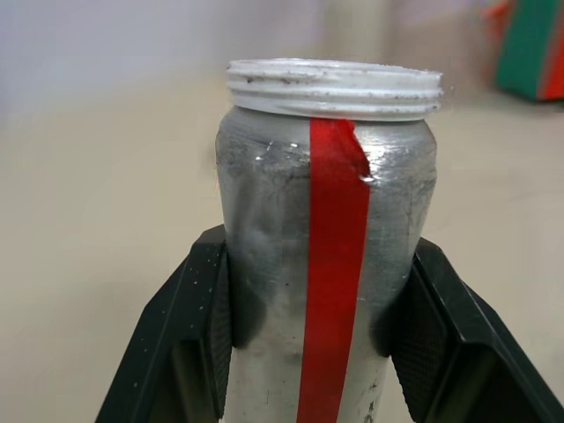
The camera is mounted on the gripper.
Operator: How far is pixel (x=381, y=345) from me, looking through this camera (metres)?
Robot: About 0.074 metres.
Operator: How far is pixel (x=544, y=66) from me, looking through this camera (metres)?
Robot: About 0.327 metres.
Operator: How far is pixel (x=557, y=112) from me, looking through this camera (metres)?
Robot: About 0.339 metres.
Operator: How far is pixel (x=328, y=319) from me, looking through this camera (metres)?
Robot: About 0.066 metres.
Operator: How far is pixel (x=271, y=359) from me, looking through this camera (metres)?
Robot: About 0.073 metres.
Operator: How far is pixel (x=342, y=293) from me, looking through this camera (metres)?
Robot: About 0.064 metres.
